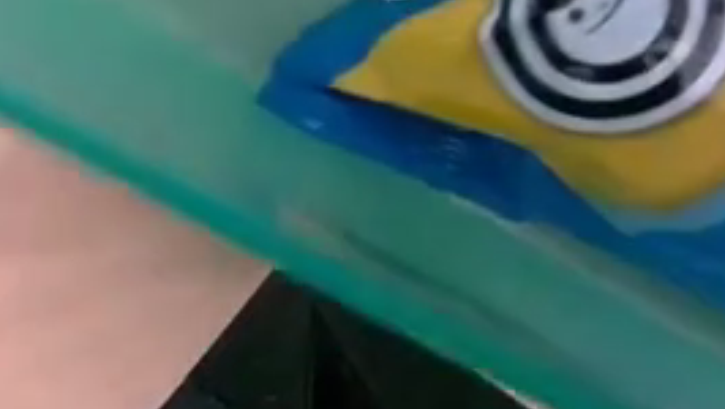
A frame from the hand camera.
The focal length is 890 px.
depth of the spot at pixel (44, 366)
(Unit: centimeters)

10.9 centimeters.

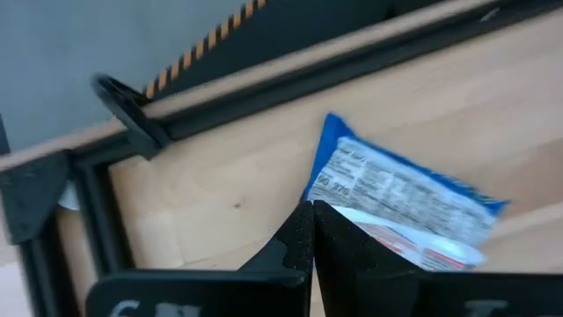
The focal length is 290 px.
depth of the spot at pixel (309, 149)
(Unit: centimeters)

23.8 centimeters.

